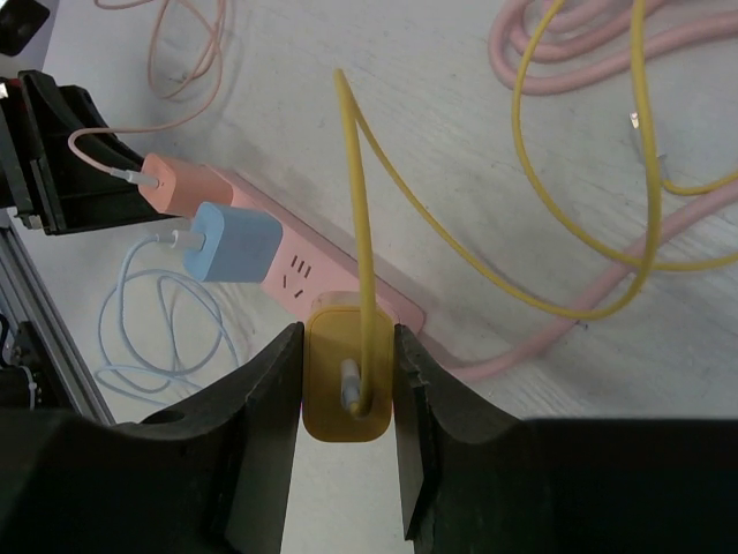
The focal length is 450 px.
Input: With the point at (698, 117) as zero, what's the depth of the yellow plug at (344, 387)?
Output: Roughly -1.9 in.
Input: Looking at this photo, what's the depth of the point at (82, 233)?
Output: Roughly 19.6 in.
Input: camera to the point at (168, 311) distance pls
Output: Roughly 15.4 in.
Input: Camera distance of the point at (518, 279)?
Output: Roughly 8.5 in.
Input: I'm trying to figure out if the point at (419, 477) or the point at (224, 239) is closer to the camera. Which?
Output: The point at (419, 477).
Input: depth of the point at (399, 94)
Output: Roughly 10.2 in.
